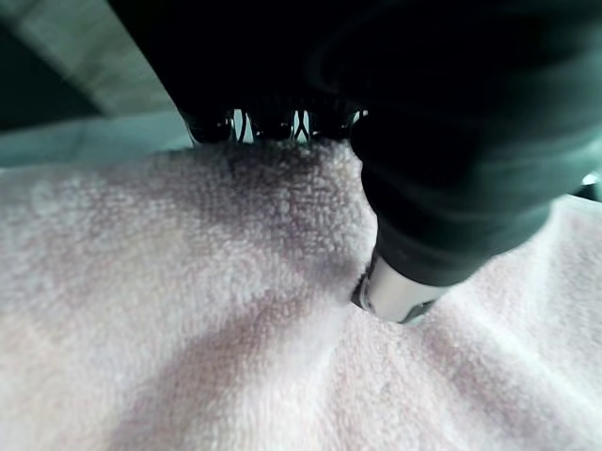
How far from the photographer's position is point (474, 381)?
13.0 cm

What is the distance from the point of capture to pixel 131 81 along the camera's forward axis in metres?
0.211

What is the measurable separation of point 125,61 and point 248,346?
199mm

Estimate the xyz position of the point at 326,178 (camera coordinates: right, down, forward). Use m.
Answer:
(0.009, -0.030, 0.137)

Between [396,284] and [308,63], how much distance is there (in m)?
0.064

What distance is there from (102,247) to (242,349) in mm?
72

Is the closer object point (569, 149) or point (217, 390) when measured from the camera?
point (569, 149)

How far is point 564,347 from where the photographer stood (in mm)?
134

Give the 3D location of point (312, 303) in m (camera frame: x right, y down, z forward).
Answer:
(0.002, 0.026, 0.125)

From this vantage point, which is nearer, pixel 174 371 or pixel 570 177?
pixel 570 177

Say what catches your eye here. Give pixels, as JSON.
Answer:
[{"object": "cloth", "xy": [236, 328]}]

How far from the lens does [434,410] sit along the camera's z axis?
0.126 metres

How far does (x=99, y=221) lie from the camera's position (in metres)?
0.124

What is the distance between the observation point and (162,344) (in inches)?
4.73

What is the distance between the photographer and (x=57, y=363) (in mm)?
113

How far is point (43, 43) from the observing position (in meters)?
0.175

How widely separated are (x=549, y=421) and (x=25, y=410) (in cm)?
20.8
